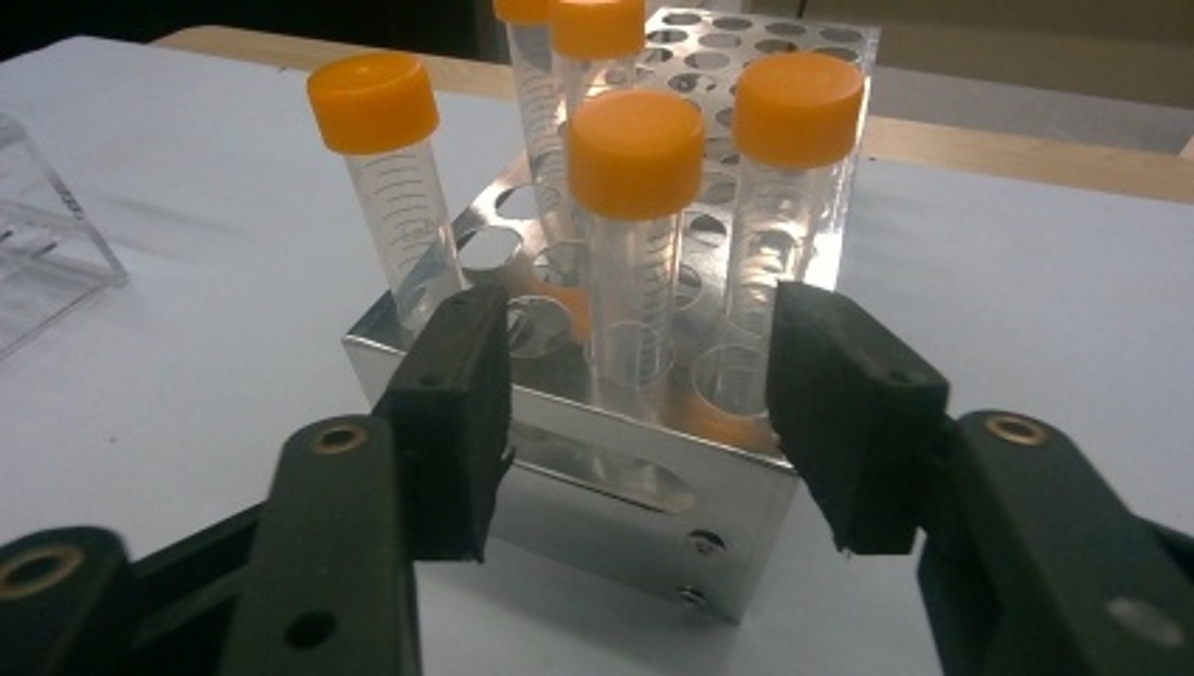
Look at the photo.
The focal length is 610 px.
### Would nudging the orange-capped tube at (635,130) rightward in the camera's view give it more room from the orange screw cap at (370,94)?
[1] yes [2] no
[1] yes

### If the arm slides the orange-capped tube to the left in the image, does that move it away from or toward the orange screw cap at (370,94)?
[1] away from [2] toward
[2] toward

